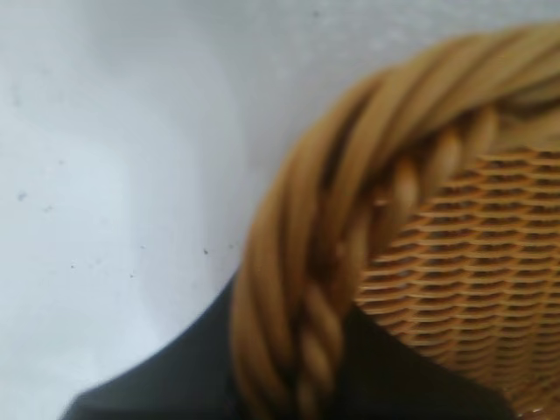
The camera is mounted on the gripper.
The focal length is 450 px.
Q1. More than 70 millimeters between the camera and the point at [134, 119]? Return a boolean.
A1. true

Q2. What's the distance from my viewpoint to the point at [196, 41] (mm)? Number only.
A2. 134

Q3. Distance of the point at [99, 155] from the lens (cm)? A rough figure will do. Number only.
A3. 14

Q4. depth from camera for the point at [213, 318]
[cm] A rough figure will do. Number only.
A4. 9

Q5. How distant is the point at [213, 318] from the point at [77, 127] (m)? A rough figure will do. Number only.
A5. 0.08

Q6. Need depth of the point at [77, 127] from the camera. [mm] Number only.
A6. 132

